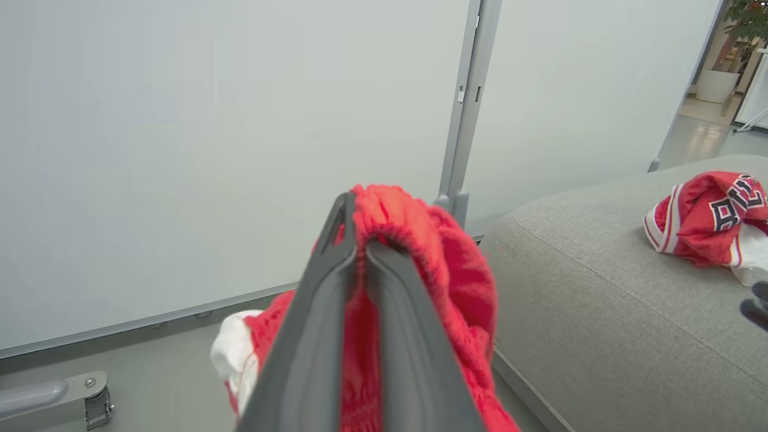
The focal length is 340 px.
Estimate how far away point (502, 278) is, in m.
0.537
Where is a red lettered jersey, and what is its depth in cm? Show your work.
Location: (693, 222)
Edges: (697, 175), (724, 265)
Apparent span = √((724 - 697)² + (265 - 175)²) = 94 px
True span ≈ 10.8 cm
Depth = focal length × true span / apparent span = 340 × 10.8 / 94 = 39.1 cm
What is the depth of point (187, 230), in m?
0.591
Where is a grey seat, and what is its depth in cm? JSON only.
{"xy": [638, 358], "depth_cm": 37.1}
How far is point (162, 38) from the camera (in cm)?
46.3
